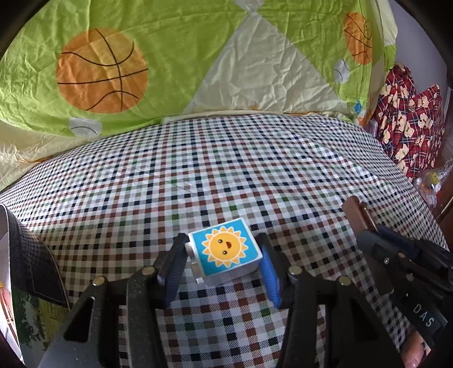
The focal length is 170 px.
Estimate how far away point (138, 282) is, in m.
0.07
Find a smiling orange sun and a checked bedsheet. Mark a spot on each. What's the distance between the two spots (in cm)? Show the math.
Smiling orange sun: at (225, 247), depth: about 9.9 cm
Checked bedsheet: at (112, 202), depth: about 16.6 cm
Gap in the image plane: about 12.6 cm
Depth gap = 16.6 - 9.9 = 6.7 cm
Distance = sqrt(gap in the image plane^2 + depth gap^2) = sqrt(12.6^2 + 6.7^2) = 14.3 cm
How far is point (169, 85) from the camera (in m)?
0.22
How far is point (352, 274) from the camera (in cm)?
11.5
